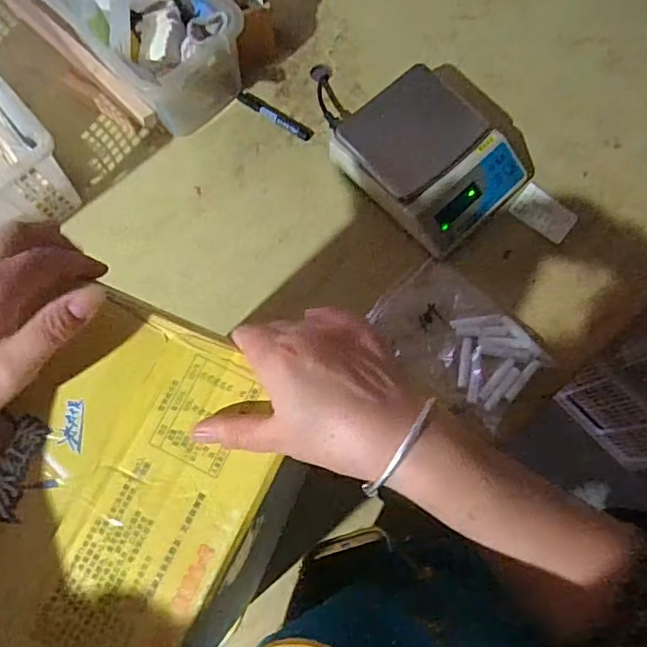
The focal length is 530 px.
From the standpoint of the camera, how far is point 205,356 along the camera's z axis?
1.162 ft

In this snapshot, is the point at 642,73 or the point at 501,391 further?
the point at 642,73

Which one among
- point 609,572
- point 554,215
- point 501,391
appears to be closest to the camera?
point 609,572

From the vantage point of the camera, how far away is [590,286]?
30.12 inches

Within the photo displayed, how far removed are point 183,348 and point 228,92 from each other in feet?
2.036

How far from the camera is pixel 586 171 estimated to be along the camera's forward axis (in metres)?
0.819

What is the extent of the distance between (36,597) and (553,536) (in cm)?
30.3

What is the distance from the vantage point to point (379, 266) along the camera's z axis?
77.6cm

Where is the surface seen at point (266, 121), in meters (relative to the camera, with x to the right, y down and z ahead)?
(-0.089, -0.319, 0.843)

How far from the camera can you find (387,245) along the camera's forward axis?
0.782 meters

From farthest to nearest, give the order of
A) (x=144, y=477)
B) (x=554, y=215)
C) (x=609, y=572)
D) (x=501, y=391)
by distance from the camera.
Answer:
(x=554, y=215) → (x=501, y=391) → (x=144, y=477) → (x=609, y=572)

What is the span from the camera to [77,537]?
1.070ft

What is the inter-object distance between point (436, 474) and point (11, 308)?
263mm

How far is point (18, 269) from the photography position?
1.071 feet

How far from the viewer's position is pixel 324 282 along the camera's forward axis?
76.9 centimetres

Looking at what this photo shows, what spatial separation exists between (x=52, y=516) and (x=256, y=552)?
0.385 metres

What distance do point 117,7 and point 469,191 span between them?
1.779 feet

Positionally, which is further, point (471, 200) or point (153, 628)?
point (471, 200)

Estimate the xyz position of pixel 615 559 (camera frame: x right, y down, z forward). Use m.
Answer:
(0.158, 0.128, 0.288)

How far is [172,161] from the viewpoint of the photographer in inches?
33.12

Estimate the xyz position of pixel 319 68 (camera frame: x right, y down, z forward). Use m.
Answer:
(-0.006, -0.417, 0.870)

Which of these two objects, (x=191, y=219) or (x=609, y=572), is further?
(x=191, y=219)

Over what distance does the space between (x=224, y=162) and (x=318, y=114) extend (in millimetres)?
167
